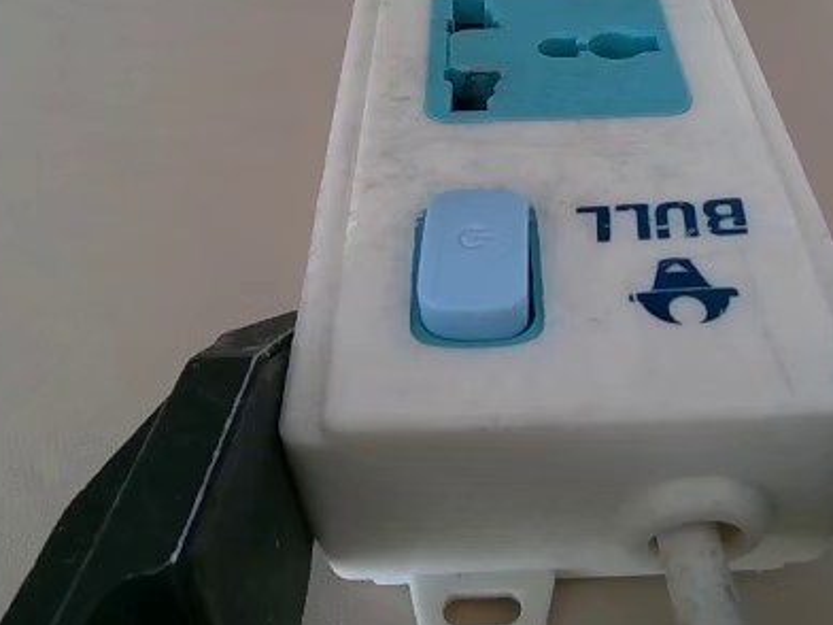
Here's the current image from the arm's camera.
the switch grasp width = 0.4 inches
the switch range from camera = 3.1 inches
range to the power strip = 3.0 inches
